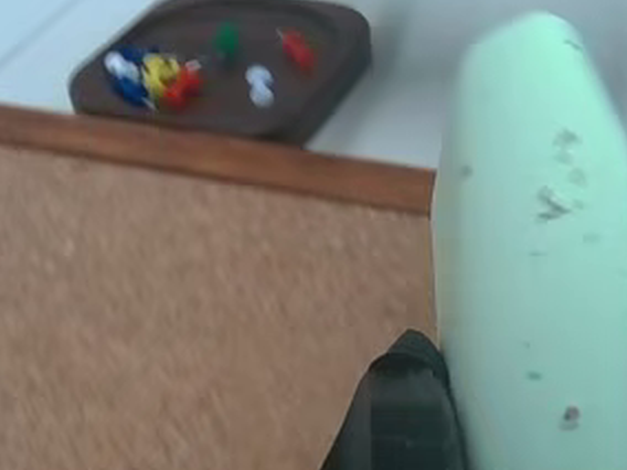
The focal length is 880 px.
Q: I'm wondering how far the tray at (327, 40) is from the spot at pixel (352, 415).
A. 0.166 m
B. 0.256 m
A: B
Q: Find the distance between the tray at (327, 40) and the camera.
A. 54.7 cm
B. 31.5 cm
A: B
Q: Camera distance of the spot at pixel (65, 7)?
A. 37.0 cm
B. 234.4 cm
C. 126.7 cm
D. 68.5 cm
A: A
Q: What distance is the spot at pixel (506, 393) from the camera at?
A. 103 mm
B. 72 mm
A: B
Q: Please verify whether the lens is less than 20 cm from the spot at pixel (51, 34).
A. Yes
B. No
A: B
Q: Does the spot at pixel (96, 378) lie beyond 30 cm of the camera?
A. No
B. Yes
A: A
